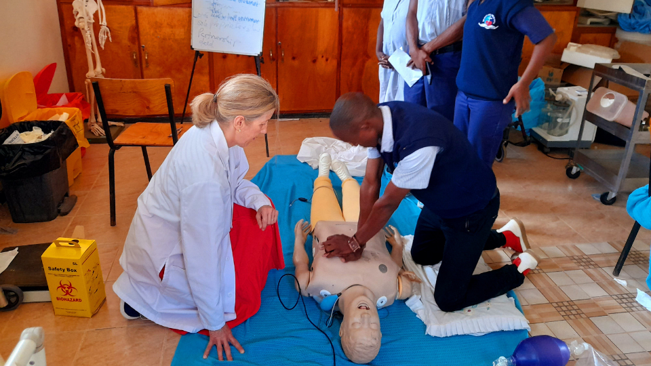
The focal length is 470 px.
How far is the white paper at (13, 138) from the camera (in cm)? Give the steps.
Endpoints: (3, 143), (24, 142)
Real size ≈ 11.5 cm
Size in the image = √((24 - 3)² + (143 - 142)²) = 21 px
Depth = focal length · real size / size in the image = 470 · 11.5 / 21 = 257.4 cm
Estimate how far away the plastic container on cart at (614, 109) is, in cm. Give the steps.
Endpoints: (590, 98), (634, 114)
Real size ≈ 29.4 cm
Size in the image = √((634 - 590)² + (114 - 98)²) = 47 px
Depth = focal length · real size / size in the image = 470 · 29.4 / 47 = 294.0 cm
